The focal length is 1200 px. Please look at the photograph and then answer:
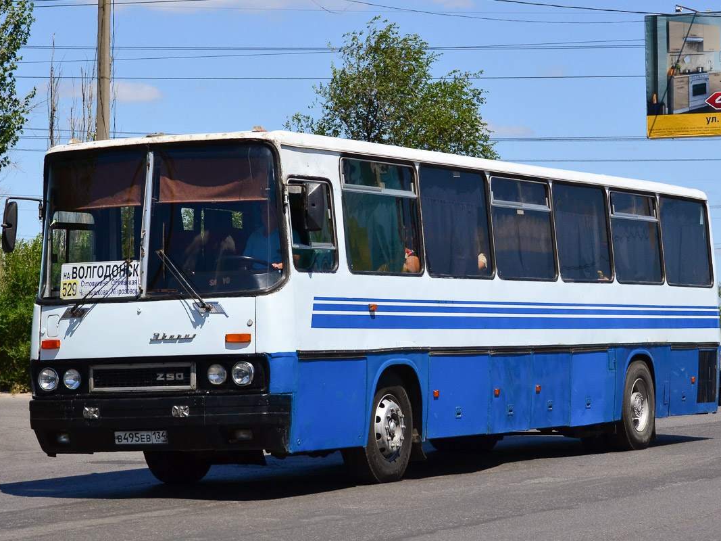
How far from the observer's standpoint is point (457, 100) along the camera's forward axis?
40336mm

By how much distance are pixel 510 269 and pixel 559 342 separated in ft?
4.17

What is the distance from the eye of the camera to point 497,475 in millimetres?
12213

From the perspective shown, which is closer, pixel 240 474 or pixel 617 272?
pixel 240 474

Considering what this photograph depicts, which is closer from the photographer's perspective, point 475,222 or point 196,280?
point 196,280

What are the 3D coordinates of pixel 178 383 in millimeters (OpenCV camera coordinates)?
(-1515, 943, 9966)

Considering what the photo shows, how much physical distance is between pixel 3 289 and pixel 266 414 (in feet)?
80.1

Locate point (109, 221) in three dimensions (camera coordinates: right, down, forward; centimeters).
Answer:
(-219, -43, 1041)

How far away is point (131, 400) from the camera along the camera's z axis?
999cm

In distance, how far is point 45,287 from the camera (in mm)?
10637

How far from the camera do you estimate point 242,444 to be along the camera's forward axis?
9790 millimetres

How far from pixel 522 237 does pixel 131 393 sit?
206 inches

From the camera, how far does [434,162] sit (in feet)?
39.8

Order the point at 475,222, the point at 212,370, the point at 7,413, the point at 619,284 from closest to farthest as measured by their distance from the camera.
the point at 212,370
the point at 475,222
the point at 619,284
the point at 7,413

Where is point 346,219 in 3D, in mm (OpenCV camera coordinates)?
(-123, -462, 10851)

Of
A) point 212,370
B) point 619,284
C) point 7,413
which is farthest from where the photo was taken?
point 7,413

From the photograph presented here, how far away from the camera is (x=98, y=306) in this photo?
10.3 meters

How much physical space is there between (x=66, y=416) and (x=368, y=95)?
30445mm

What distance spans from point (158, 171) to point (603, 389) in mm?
6832

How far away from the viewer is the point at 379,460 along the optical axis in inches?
433

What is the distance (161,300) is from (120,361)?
0.64 meters

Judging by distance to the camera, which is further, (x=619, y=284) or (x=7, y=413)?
(x=7, y=413)

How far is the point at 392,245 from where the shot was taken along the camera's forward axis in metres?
11.4
